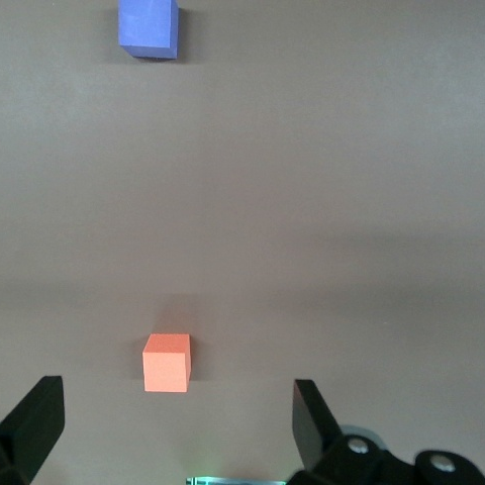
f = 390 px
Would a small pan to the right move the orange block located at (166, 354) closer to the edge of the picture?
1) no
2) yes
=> 2
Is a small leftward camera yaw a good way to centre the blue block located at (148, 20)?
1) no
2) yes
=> 2
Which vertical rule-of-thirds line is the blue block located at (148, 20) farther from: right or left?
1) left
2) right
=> 2
